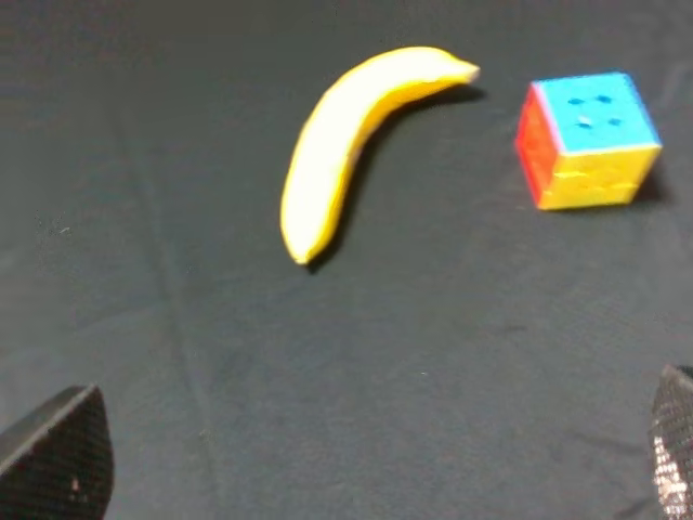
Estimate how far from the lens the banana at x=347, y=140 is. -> Approx. 40.3 centimetres.
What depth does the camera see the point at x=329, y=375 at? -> Approx. 35.8 centimetres.
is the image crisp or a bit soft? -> It's a bit soft and blurry.
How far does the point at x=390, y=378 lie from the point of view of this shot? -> Approx. 35.7 centimetres.
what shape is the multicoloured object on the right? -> It's a cube.
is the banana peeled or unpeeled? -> unpeeled
